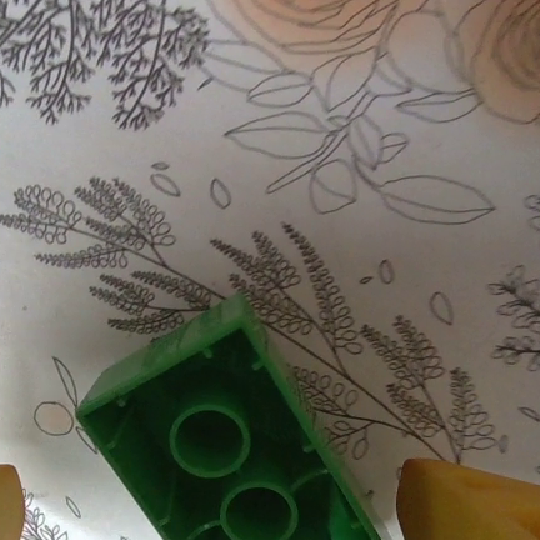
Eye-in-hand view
- How much up or down, in tool terms, separates the jaws' aim from the green lego at (239,469) in m?
= 0.011 up
- How far is the green lego at (239,469) laterally from where the fingertips are in m?
= 0.005 right
